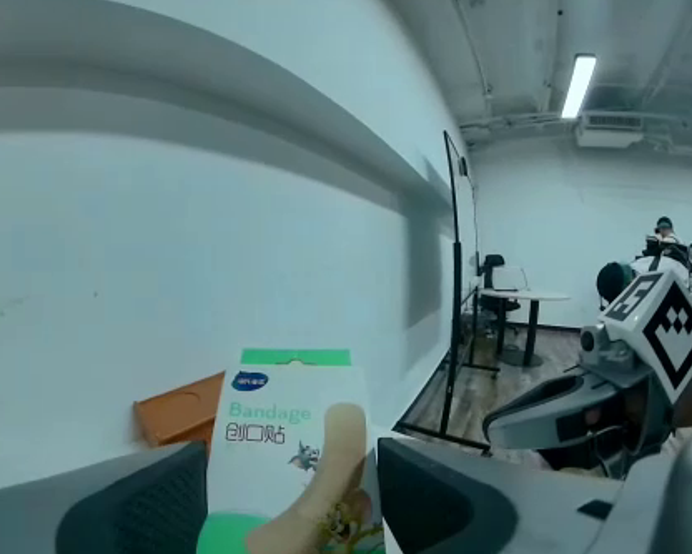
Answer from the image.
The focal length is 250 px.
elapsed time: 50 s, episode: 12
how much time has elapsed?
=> 50 seconds have elapsed.
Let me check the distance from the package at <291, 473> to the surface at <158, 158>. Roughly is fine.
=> 62 centimeters.
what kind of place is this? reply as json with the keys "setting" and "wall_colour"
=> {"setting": "indoor room", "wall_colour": "white"}
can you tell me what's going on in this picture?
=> a gripper is around a white and green box of bandages near a pale wall, with another robotic gripper on the right and a room with a table behind it.
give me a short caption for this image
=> a box of bandages between a gripper's dark fingers in a white-walled room.
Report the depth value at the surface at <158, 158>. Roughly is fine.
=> 44 centimeters.
